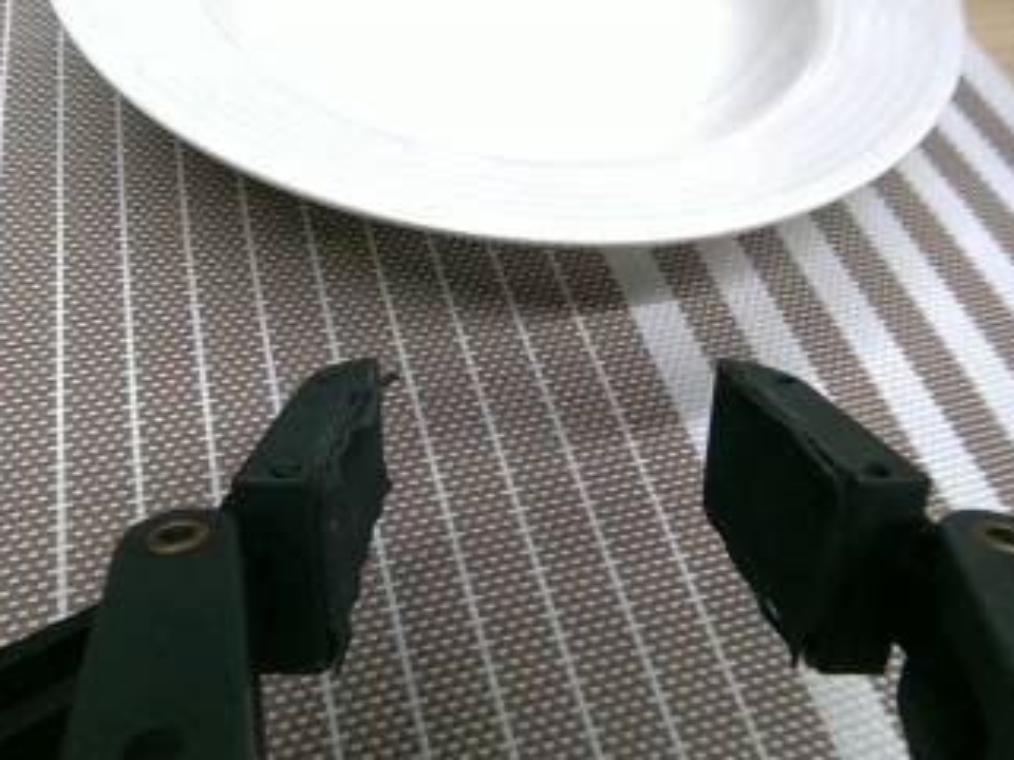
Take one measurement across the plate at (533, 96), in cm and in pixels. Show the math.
Real size ≈ 14.6 cm
Edge pixels: (156, 121), (933, 121)
Size in pixels = 933 - 156 = 777 px
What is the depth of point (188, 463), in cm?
12.3
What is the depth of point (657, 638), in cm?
11.6
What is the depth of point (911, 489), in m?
0.069
